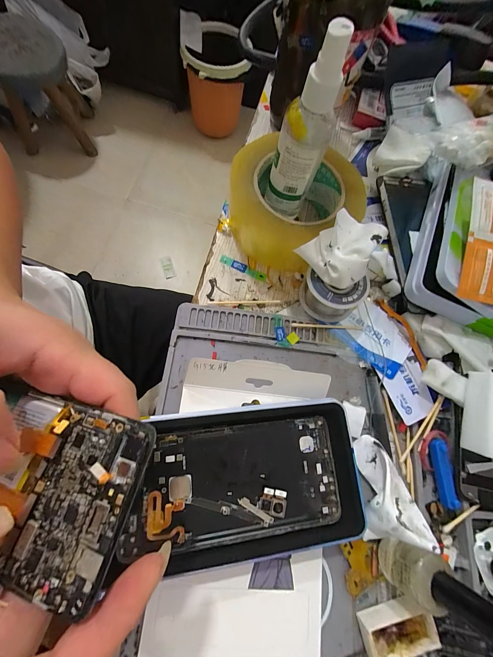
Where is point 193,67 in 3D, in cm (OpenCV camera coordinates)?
(-19.5, -95.5, 95.2)

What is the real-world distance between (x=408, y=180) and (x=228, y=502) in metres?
0.361

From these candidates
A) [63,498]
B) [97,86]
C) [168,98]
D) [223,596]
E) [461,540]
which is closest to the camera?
[63,498]

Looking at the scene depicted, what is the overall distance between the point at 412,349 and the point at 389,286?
0.065 meters

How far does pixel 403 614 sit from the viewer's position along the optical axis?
17.9cm

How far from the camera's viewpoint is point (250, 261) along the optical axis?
255 millimetres

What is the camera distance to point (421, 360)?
24.5 cm

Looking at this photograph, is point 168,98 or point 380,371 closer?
point 380,371

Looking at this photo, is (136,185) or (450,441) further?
(136,185)

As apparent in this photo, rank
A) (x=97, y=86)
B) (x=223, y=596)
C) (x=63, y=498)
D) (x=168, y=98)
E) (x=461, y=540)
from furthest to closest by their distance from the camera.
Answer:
(x=168, y=98)
(x=97, y=86)
(x=461, y=540)
(x=223, y=596)
(x=63, y=498)

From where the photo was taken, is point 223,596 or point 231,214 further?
point 231,214

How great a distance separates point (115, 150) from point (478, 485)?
1.520 m

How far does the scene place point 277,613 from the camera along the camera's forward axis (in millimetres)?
177

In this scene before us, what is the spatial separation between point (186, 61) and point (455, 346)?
1259 millimetres

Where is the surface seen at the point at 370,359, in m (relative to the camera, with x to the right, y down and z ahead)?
(0.113, 0.028, 0.236)

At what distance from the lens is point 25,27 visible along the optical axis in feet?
2.839

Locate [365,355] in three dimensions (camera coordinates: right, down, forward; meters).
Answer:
(0.108, 0.025, 0.237)

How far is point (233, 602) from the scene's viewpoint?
17.7 cm

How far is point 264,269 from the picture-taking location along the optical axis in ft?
0.844

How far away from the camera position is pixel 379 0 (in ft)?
0.700

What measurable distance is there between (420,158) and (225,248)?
8.88 inches

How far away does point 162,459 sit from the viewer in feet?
0.614

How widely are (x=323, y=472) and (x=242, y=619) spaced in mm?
108
